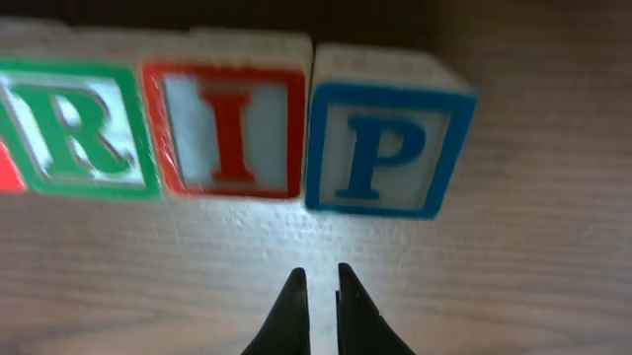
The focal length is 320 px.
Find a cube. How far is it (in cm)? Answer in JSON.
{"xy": [393, 105], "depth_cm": 5.6}
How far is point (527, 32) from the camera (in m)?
0.08
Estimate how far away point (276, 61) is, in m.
0.06
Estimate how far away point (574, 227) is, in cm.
10.9
